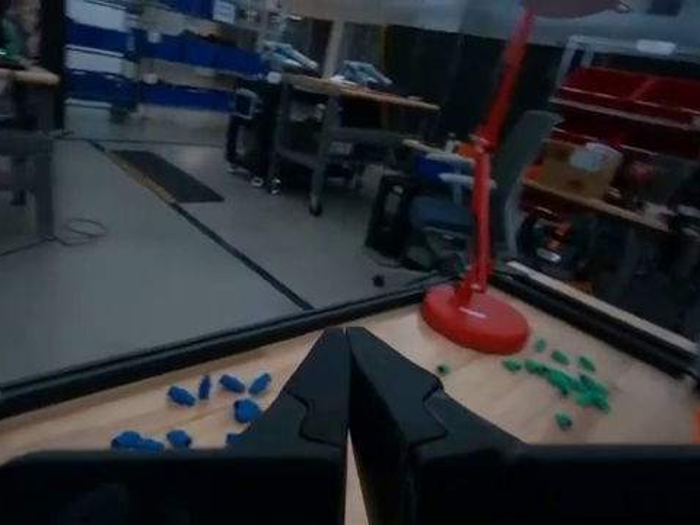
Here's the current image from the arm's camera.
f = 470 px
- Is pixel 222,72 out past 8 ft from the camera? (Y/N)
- Y
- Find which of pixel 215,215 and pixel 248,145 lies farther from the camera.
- Pixel 248,145
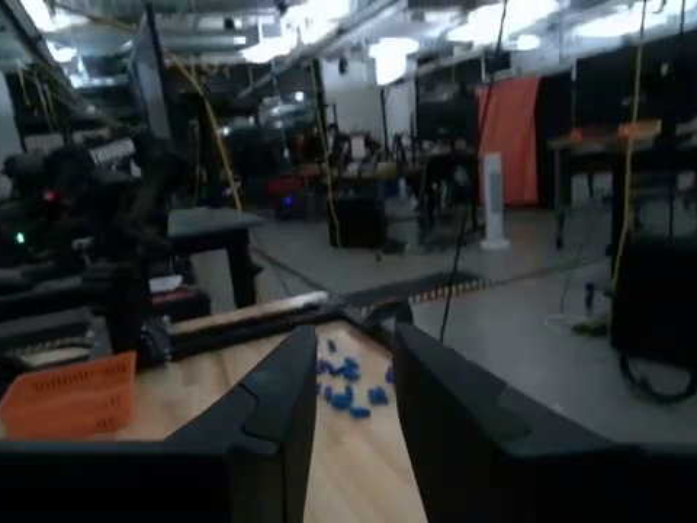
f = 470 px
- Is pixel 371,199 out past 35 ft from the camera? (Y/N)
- N
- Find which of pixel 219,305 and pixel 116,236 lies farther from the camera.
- Pixel 219,305
